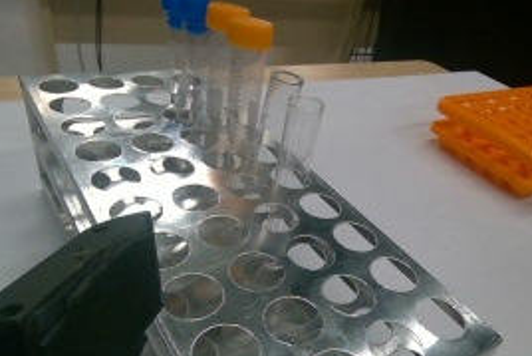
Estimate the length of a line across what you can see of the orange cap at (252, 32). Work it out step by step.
Real size ≈ 2.1 cm
Edges: (227, 32), (272, 32)
Size in the image = 272 - 227 = 45 px
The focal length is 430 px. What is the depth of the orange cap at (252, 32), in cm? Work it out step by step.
Depth = focal length × real size / size in the image = 430 × 2.1 / 45 = 20.1 cm
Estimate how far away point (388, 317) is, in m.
0.15
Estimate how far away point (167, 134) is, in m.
0.21
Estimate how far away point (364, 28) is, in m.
1.92
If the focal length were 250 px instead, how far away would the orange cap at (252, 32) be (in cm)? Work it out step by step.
Depth = focal length × real size / size in the image = 250 × 2.1 / 45 = 11.7 cm
